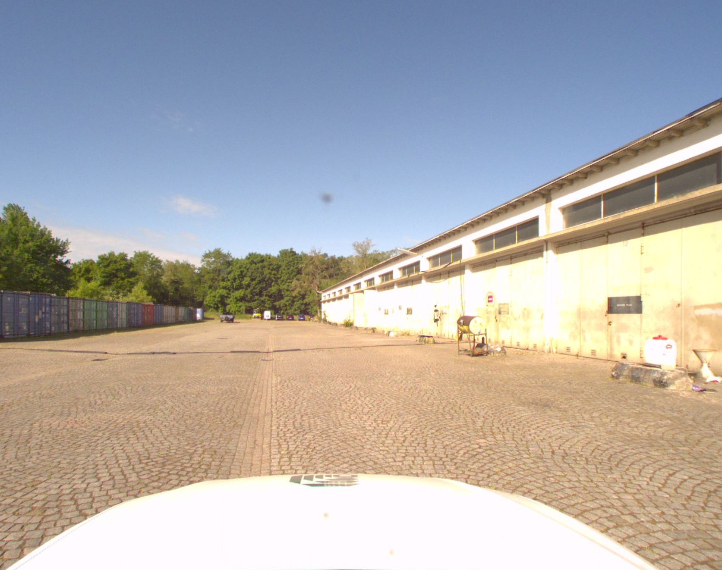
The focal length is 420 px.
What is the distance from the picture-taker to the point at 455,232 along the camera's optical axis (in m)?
21.8

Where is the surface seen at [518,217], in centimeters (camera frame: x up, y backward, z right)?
(247, -1691, 589)

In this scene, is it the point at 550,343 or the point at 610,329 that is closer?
the point at 610,329

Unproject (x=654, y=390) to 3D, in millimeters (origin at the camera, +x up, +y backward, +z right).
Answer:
(-1891, -7929, 5163)

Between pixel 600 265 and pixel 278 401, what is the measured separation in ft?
34.4

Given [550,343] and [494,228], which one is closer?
[550,343]

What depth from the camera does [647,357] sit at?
8776mm

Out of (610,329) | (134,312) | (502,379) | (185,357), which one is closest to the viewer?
(502,379)

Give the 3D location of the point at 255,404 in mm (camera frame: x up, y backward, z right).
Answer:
(-2061, -7012, -1856)

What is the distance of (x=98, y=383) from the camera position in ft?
27.6

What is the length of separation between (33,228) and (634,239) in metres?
68.2

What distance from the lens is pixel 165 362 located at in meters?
12.6

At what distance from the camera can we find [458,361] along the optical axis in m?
12.8

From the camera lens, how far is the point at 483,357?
13756mm

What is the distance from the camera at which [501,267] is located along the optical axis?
1824cm

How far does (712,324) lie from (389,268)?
25359 millimetres

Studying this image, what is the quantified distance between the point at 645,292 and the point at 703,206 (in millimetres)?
2297

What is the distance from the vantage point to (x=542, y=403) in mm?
6947

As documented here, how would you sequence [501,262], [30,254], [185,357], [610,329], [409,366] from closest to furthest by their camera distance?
[409,366] → [610,329] → [185,357] → [501,262] → [30,254]

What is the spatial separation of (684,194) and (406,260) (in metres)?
20.1

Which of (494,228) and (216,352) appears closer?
(216,352)

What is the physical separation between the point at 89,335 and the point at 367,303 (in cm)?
2242

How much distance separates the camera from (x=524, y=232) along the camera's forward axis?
16827mm
